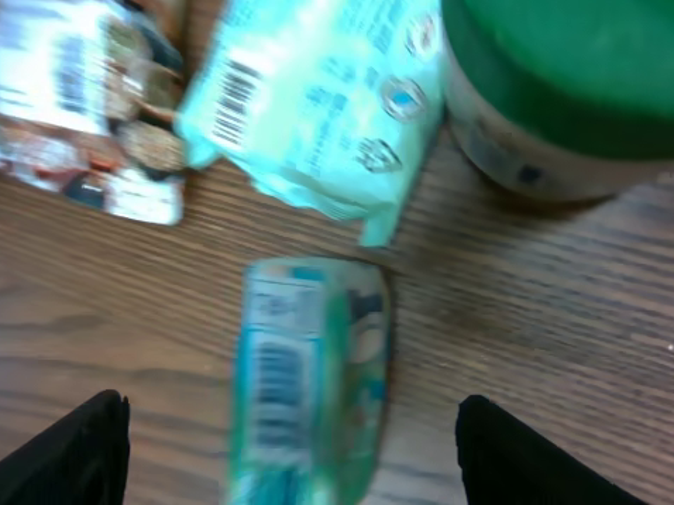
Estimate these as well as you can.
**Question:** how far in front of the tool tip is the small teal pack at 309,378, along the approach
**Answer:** around 1.0 cm

